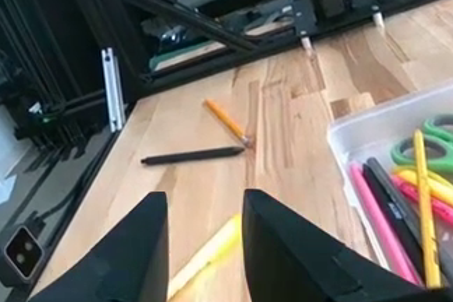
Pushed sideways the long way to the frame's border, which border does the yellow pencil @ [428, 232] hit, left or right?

left

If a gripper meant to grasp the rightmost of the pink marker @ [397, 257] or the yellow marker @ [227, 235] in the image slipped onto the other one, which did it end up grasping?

the yellow marker

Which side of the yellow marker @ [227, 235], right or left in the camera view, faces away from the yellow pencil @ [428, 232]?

left

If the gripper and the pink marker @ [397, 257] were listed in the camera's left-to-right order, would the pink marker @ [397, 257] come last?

yes

